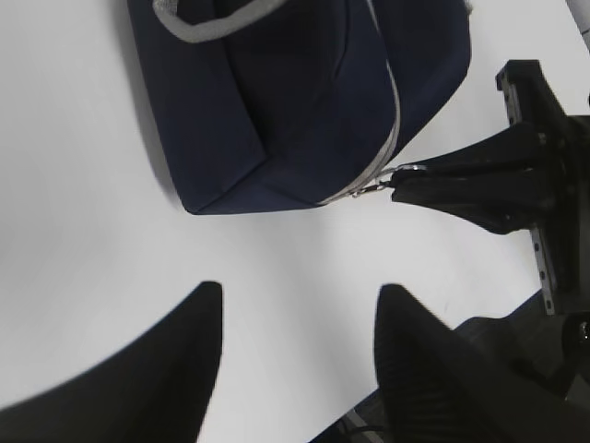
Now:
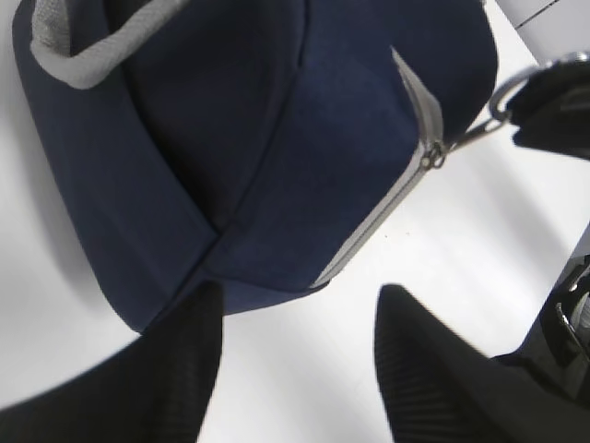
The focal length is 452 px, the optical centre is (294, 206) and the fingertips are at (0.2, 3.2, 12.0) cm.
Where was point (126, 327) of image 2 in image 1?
[184, 210]
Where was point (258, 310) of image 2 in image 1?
[278, 213]
